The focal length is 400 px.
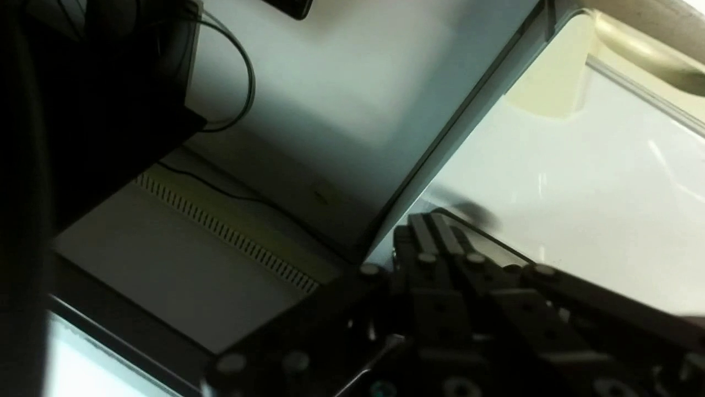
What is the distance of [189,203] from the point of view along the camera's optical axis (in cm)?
91.2

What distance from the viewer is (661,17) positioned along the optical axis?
0.423 metres

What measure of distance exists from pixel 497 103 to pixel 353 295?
18.00 inches

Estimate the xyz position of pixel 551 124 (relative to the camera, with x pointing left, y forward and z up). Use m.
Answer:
(-0.243, 0.498, 0.093)

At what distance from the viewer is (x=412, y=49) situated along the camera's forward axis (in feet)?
2.232

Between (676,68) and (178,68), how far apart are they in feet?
2.857

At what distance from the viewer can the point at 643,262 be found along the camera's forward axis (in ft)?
1.790

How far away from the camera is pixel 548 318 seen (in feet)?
0.313

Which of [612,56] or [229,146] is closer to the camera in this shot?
[612,56]

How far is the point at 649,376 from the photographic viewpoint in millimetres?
99

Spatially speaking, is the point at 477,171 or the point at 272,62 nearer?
the point at 477,171

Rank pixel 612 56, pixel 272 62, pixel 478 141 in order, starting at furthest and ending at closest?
pixel 272 62 > pixel 478 141 > pixel 612 56

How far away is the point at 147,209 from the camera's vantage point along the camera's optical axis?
912 mm

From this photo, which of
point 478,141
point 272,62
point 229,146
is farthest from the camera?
point 229,146

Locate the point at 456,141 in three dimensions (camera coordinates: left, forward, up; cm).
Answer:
(-15.0, 59.0, 8.5)

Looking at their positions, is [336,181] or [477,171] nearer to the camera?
[477,171]

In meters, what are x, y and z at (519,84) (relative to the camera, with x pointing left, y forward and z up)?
(-0.199, 0.485, 0.139)

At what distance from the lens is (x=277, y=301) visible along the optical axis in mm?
874

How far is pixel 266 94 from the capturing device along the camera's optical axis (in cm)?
84.5

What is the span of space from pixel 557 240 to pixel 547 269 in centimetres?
50.1

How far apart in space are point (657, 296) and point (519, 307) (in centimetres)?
61.1

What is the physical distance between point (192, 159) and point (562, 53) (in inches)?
33.93

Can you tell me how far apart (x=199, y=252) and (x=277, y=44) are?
0.468 meters
